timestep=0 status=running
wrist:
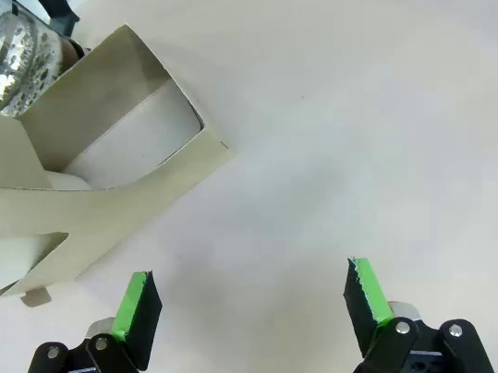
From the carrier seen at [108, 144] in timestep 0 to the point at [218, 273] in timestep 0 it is 13.9 cm.
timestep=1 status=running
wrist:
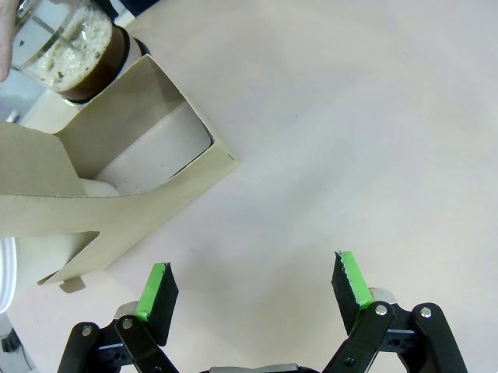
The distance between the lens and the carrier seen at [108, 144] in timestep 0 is 26.3 cm.
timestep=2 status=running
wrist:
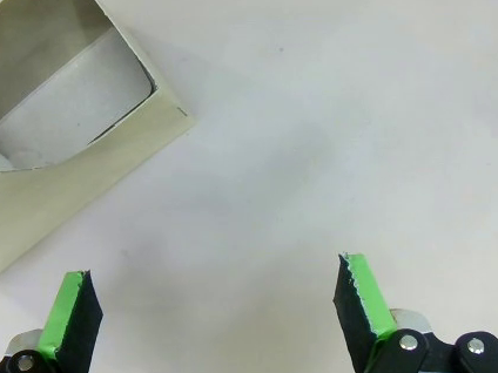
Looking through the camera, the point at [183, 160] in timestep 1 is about 25.7 cm away.
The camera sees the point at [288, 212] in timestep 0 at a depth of 24.0 cm.
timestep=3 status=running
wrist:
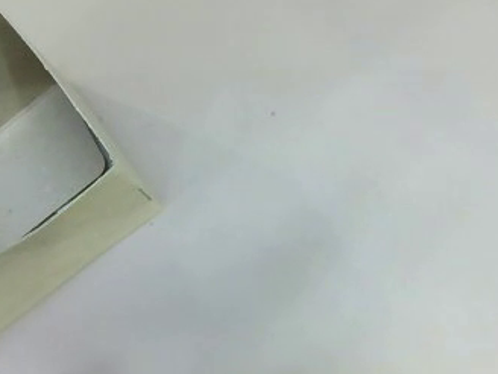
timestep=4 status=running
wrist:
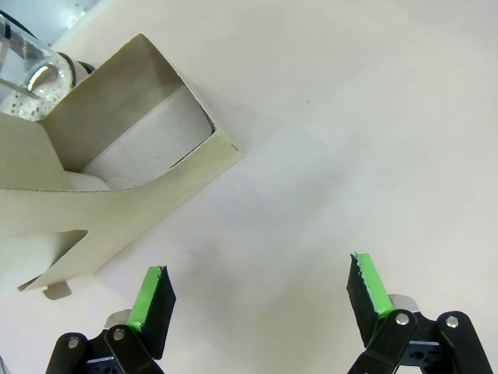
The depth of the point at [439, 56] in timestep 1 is 23.0 cm.
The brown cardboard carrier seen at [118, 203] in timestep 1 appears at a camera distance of 15.8 cm.
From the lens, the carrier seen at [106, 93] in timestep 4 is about 19.8 cm away.
